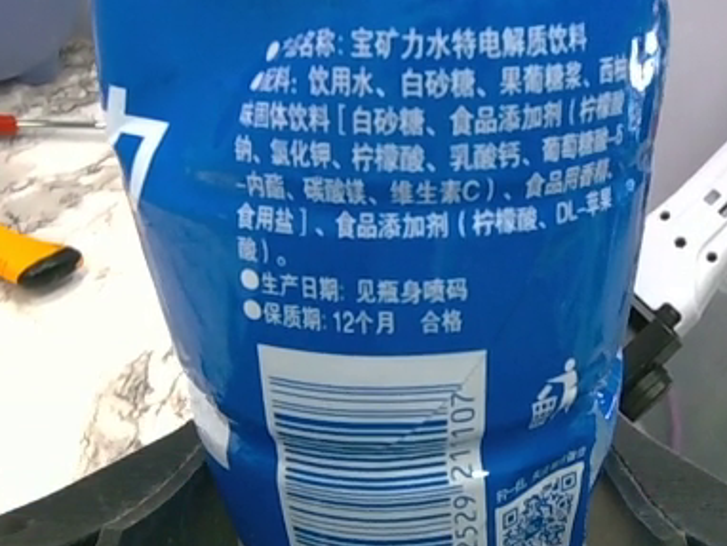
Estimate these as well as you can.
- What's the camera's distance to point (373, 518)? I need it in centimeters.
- 8.2 cm
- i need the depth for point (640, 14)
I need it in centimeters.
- 6.7 cm
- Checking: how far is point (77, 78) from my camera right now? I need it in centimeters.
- 63.5 cm
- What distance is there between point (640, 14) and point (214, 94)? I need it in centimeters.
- 3.9 cm
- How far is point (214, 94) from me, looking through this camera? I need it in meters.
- 0.067 m
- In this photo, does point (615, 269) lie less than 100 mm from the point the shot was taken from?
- yes
